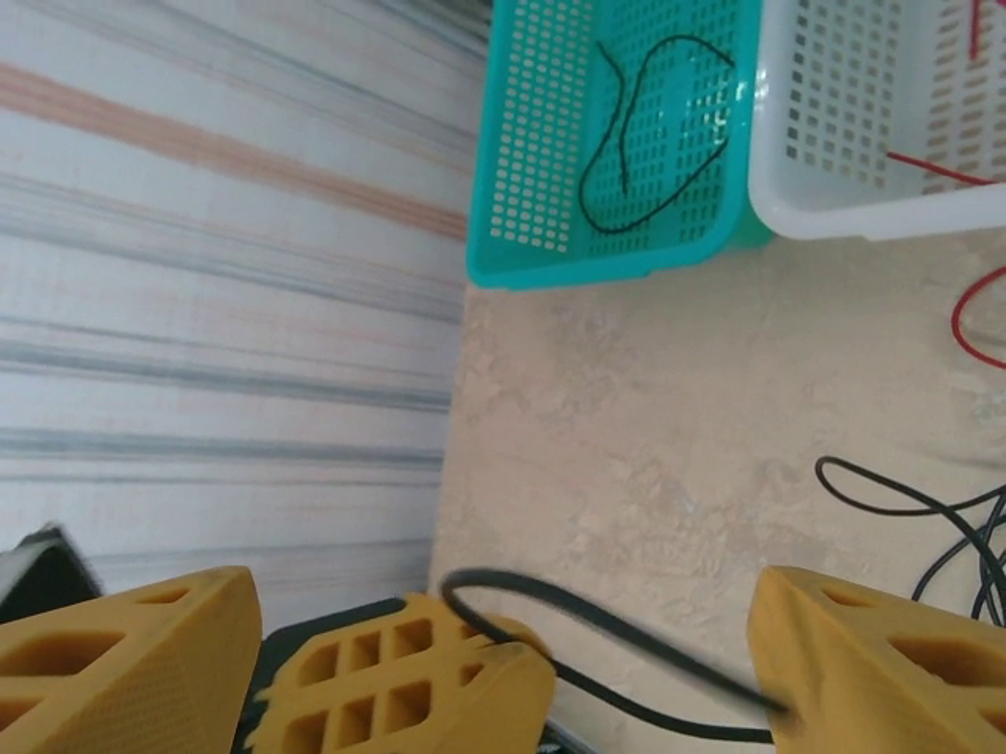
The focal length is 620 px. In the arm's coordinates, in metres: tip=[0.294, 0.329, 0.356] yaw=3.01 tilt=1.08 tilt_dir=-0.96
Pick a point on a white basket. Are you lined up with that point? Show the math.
White basket: at (865, 79)
Going straight down, the gripper lands: right of the image
Error right in the image ≈ -0.033 m
Error up in the image ≈ 0.259 m
Image right, in the arm's axes = (cos(yaw), sin(yaw)) = (cos(3.01), sin(3.01)) = (-0.991, 0.131)
Image up, in the arm's axes = (-sin(yaw), cos(yaw)) = (-0.131, -0.991)
Move = error right × image right + error up × image up = -0.033 × (-0.991, 0.131) + 0.259 × (-0.131, -0.991) = (-0.001, -0.261) m
Goal = tip + move = (0.294, 0.329) + (-0.001, -0.261) = (0.293, 0.068) m
Distance to move = √((-0.001)² + (-0.261)²) = 0.261 m
Lined up (within 0.02 m)? 0.261 ≥ 0.02, so no
